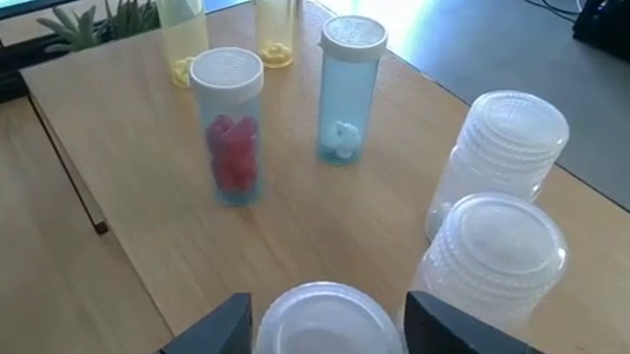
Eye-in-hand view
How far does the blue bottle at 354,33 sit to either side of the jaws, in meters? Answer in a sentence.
To line the gripper up with the blue bottle at 354,33, it needs to move 0.013 m right.
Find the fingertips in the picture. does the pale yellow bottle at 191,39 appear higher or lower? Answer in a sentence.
The pale yellow bottle at 191,39 is higher in the picture.
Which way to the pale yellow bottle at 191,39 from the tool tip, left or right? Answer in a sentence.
Relative to my fingers, the pale yellow bottle at 191,39 is on my left.
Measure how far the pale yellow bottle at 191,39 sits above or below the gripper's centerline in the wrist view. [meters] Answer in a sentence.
The vertical component of the pale yellow bottle at 191,39's offset from the gripper axis, in the wrist image, is 0.069 m up.
